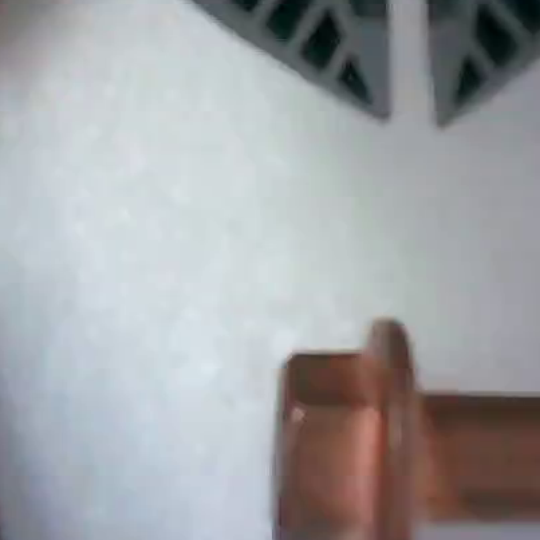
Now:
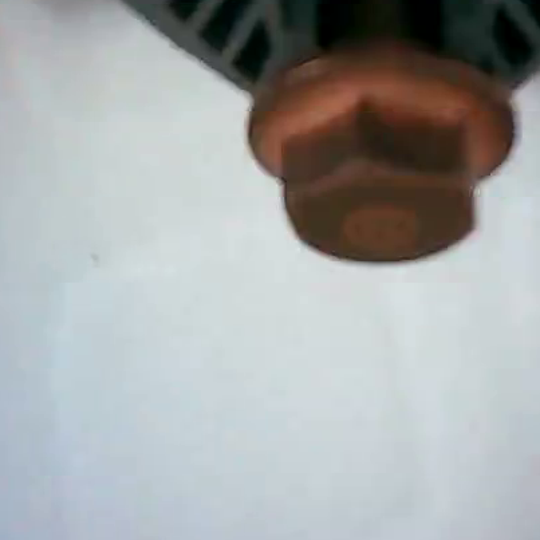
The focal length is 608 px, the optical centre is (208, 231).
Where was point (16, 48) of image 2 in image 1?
out of view
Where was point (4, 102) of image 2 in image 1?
out of view
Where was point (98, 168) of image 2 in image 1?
out of view
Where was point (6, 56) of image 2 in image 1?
out of view
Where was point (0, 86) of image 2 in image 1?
out of view
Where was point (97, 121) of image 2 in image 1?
out of view
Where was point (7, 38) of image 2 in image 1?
out of view
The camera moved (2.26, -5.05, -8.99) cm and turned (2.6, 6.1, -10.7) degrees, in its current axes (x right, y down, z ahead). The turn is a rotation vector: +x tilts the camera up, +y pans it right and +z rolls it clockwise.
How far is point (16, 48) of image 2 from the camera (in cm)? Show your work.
Match in image 1: out of view, so can't triangulate
Estimated depth ≈ 17.8 cm
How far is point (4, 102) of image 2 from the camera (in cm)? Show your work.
Match in image 1: out of view, so can't triangulate
Estimated depth ≈ 18.3 cm
